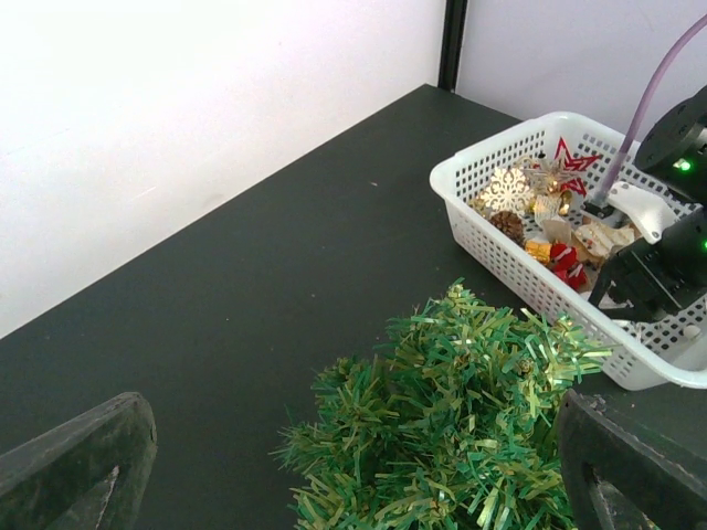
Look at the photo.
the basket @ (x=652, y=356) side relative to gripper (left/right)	Right.
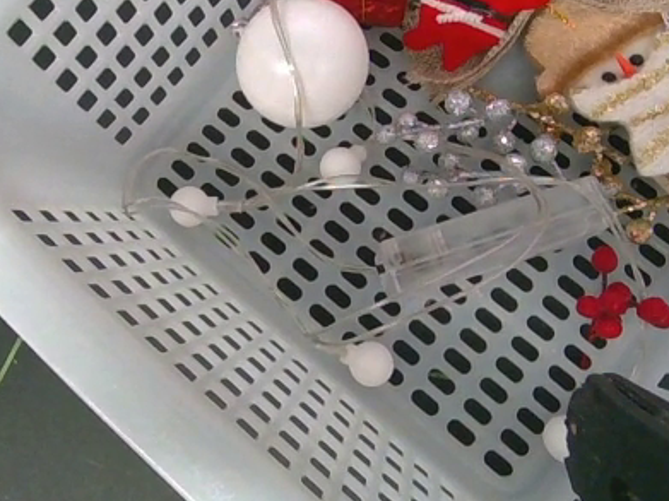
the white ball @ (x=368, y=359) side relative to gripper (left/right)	Right.
